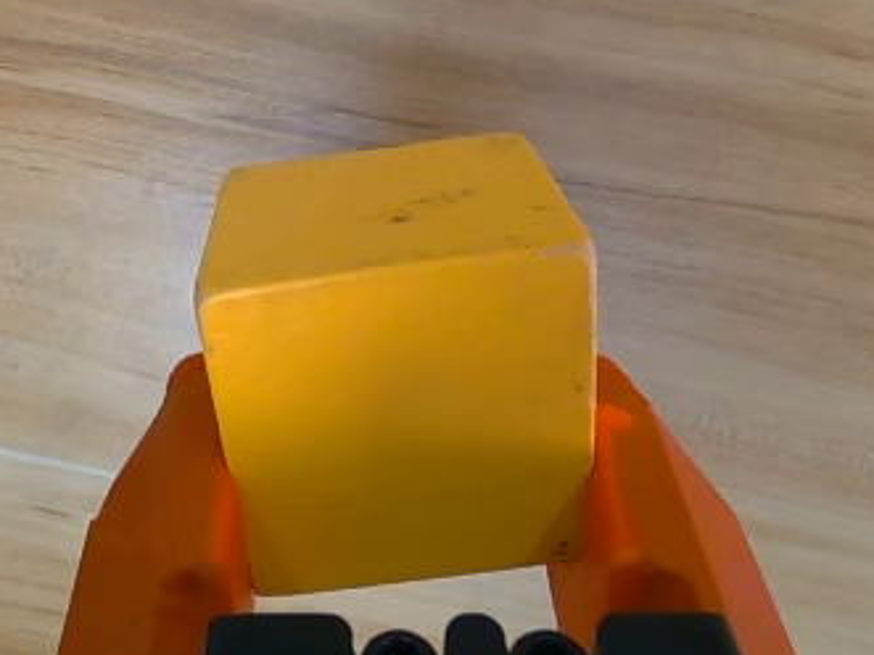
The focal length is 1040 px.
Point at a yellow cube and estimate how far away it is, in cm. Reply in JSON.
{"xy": [394, 297], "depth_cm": 11.0}
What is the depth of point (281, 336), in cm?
11.2
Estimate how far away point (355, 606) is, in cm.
27.2
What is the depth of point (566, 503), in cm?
12.3
